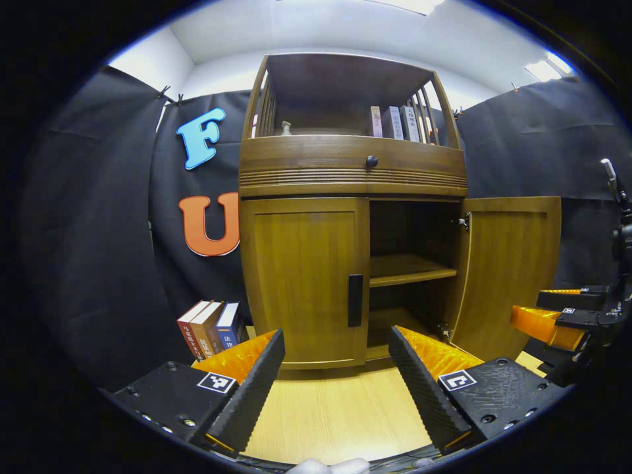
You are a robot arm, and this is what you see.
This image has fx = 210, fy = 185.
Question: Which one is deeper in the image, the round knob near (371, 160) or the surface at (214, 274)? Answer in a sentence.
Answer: The surface at (214, 274), it's more distant.

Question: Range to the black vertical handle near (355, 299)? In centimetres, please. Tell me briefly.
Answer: Depth: 43.7 centimeters.

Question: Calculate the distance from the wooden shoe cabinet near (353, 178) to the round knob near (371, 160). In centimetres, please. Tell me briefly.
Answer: Best guess: 5.7 centimeters.

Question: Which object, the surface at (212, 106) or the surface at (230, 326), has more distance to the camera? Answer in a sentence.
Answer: I think the surface at (212, 106).

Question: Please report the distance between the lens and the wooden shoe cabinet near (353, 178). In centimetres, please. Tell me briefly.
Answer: Looks like 40.5 centimeters.

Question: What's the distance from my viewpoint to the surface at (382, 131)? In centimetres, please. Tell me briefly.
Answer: Depth: 63.6 centimeters.

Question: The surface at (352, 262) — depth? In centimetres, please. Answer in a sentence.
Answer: Its depth is about 43.4 centimeters.

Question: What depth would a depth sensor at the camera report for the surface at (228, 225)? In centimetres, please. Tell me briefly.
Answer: Close to 82.4 centimeters.

